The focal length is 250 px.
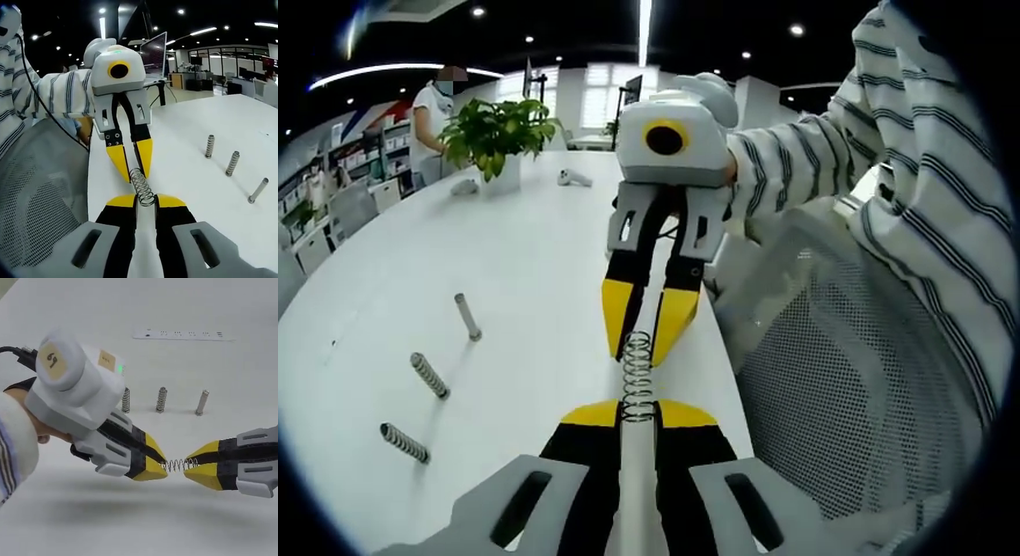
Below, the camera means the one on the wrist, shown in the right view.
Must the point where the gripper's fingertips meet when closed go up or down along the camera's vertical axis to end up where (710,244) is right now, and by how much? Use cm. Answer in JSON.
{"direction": "up", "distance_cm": 8.6}

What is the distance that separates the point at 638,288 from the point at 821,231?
0.212 meters

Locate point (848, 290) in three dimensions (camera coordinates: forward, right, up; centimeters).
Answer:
(17.6, 19.9, -0.2)

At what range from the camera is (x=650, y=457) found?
15.8cm

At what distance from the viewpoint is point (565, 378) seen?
209 millimetres

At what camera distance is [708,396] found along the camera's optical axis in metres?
0.209

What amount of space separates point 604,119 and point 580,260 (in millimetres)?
5347

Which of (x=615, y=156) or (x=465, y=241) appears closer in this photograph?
(x=465, y=241)

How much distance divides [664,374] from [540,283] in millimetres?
204

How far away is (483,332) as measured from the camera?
23.1 cm

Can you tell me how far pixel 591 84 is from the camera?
3.777 m

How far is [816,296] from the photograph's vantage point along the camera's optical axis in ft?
0.695

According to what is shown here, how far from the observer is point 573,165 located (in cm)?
106.9

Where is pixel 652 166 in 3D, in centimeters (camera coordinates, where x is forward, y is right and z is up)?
(15.4, 0.7, 8.5)

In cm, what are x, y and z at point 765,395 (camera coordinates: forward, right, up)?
(22.5, 13.3, -11.6)

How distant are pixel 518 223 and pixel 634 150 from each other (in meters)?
0.420

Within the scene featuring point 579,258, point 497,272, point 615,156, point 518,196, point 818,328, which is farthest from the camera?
point 615,156

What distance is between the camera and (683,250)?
15.2 cm

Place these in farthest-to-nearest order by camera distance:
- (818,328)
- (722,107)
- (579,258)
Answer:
(579,258) → (818,328) → (722,107)

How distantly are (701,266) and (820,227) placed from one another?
0.178 metres

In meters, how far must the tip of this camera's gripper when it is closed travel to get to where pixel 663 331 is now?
0.041

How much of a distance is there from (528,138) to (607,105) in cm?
494.8

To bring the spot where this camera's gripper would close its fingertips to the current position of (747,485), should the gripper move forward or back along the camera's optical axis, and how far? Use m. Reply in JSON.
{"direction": "back", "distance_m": 0.071}

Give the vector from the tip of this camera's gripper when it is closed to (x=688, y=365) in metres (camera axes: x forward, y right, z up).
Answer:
(0.122, 0.041, -0.019)

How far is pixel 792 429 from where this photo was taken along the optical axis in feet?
0.578

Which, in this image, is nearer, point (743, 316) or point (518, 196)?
point (743, 316)

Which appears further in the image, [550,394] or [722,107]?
[550,394]
